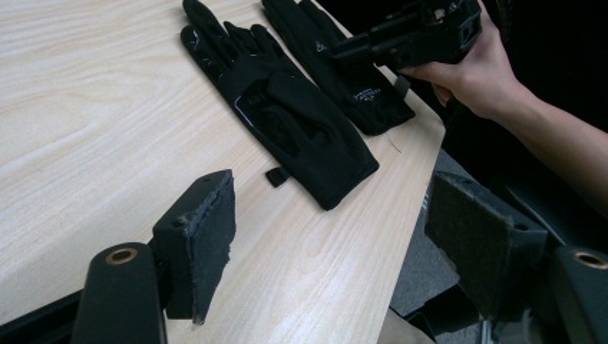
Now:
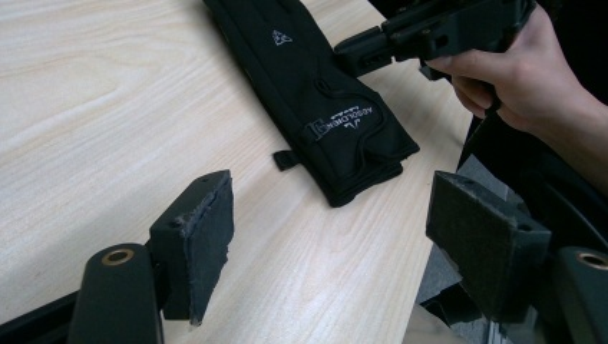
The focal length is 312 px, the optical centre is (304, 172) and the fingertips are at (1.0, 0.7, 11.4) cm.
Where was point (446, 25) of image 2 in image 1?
[408, 47]
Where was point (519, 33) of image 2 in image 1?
[470, 49]
